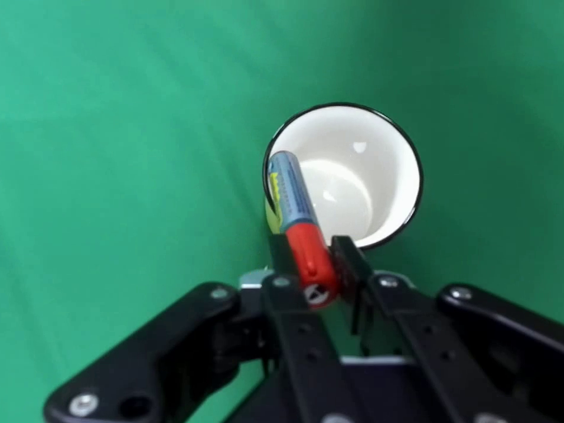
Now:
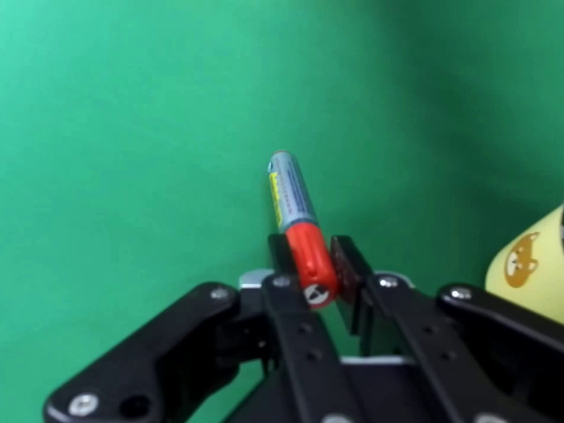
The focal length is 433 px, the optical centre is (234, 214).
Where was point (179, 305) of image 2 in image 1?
on the gripper
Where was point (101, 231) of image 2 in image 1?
[5, 68]
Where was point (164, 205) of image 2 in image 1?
[58, 61]
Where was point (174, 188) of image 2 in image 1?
[71, 49]
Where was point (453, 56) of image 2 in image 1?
out of view
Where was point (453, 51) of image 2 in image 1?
out of view
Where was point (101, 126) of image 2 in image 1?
out of view
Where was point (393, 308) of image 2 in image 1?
on the gripper
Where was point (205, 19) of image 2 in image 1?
out of view
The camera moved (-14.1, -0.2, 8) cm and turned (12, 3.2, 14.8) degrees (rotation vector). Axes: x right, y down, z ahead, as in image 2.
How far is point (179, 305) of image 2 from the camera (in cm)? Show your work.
In image 1: it moves with the camera, so can't triangulate
Depth ≈ 11.5 cm
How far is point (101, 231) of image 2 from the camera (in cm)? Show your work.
In image 1: (5, 68)
Lens distortion: small
Corrected for the turn = (5, 68) rotated by (-12, -3.2, -14.8) degrees = (-37, 225)
Disparity in x = -37 - 101 = -138 px
Pixels from centre = -37 - 234 = -271 px
Depth = (focal length × move right - pixels from centre × move ahead) / disparity = (433 × (-14.1) - (-271) × 8) / (-138) = (-6105.3 - (-2168)) / (-138) = -3937.3 / (-138) = 28.5 cm
